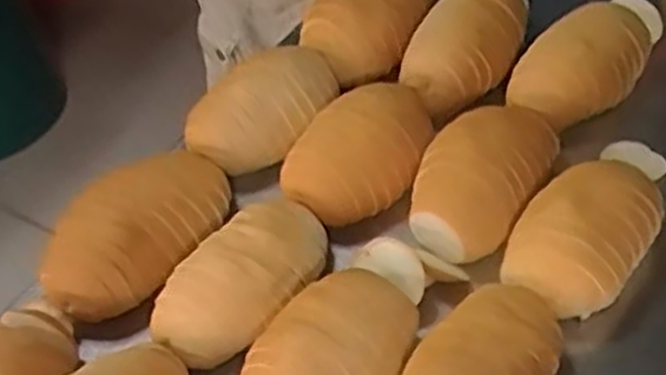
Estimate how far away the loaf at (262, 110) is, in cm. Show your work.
Edges: (312, 49), (216, 164)
Physical span: about 12.6 cm
Apparent span = sqrt((312 - 216)^2 + (164 - 49)^2) = 150 px
Focal length: about 820 px
Distance from the camera = focal length * physical span / apparent span = 820 * 12.6 / 150 = 68.9 cm
